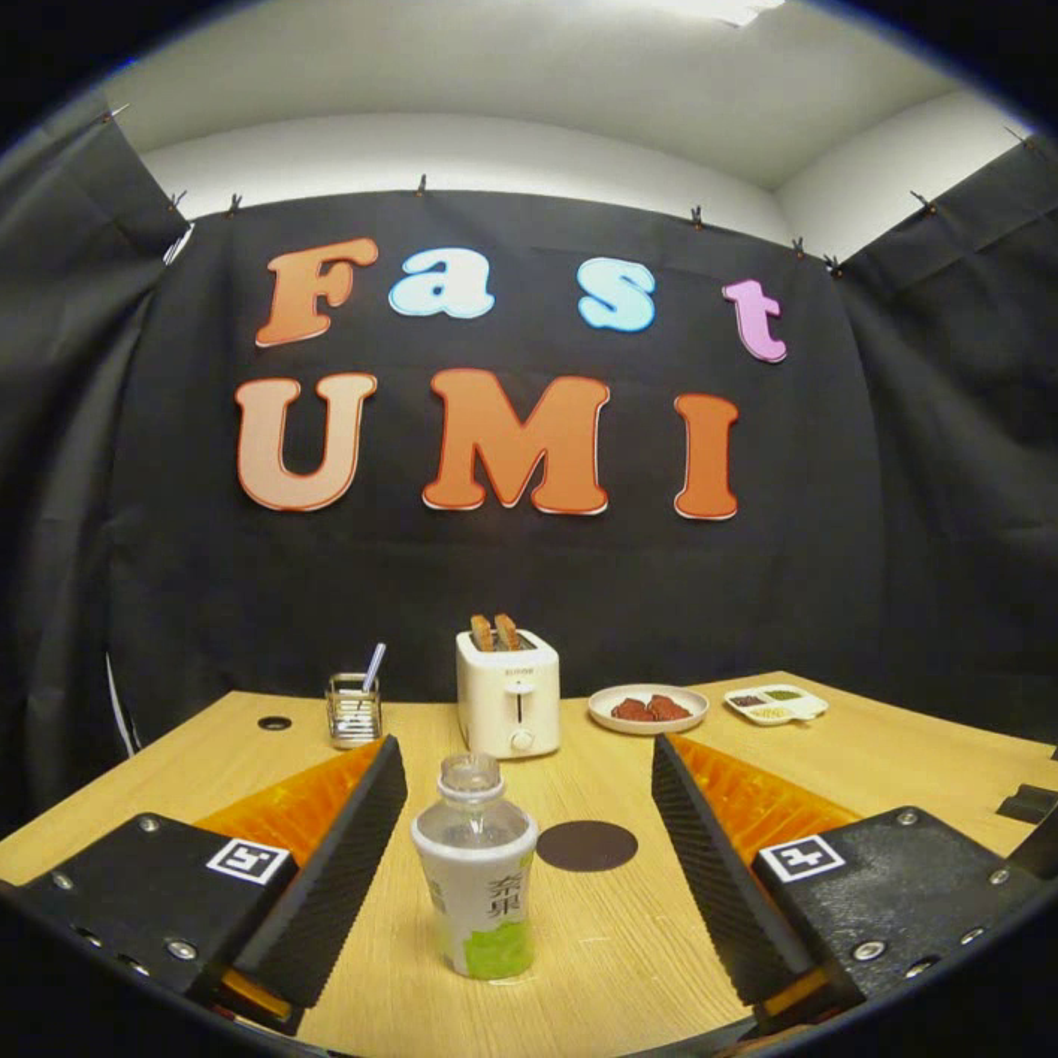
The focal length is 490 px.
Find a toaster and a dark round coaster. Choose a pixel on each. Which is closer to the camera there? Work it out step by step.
Toaster: pixel (502, 679), depth: about 54.8 cm
Dark round coaster: pixel (583, 846), depth: about 34.7 cm
Comparison: 34.7 < 54.8
Closer to the camera: dark round coaster
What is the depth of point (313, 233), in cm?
88.7
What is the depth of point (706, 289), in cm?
105.2
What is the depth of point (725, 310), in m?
1.054
